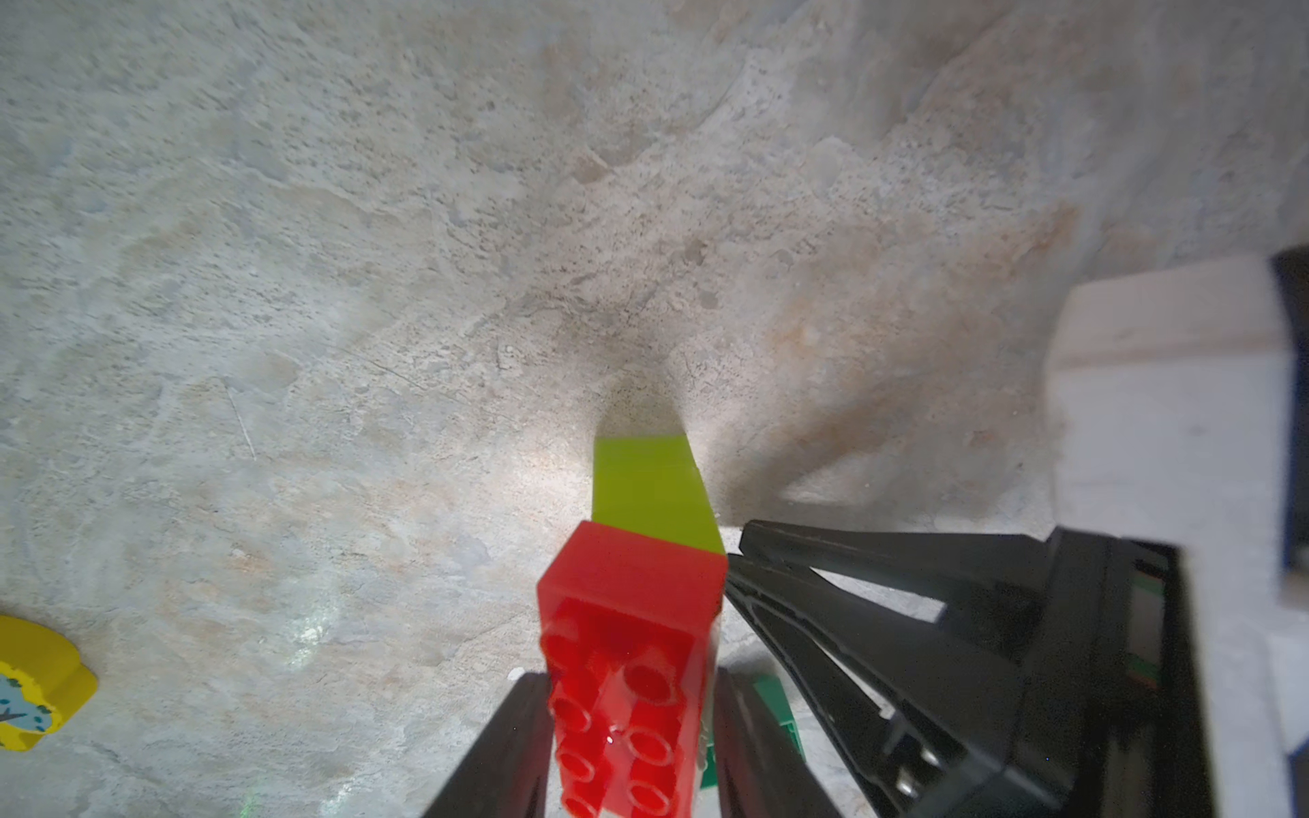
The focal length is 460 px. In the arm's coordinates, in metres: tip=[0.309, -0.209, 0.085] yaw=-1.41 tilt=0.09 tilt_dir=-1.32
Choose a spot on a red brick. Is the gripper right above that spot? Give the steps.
Red brick: pixel (630, 638)
Going straight down, the gripper lands at: (637, 689)
Gap right in the picture ≈ -0.001 m
Gap up in the picture ≈ 0.023 m
Picture right, in the arm's axes = (cos(yaw), sin(yaw)) = (cos(-1.41), sin(-1.41)) = (0.160, -0.987)
Picture up, in the arm's axes = (-sin(yaw), cos(yaw)) = (0.987, 0.160)
Move = gap right × picture right + gap up × picture up = -0.001 × (0.160, -0.987) + 0.023 × (0.987, 0.160) = (0.023, 0.005) m
New position = tip + move = (0.309, -0.209) + (0.023, 0.005) = (0.332, -0.204) m
Length of the move = √(0.023² + 0.005²) = 0.024 m
Lined up (within 0.02 m)? 0.024 ≥ 0.02, so no
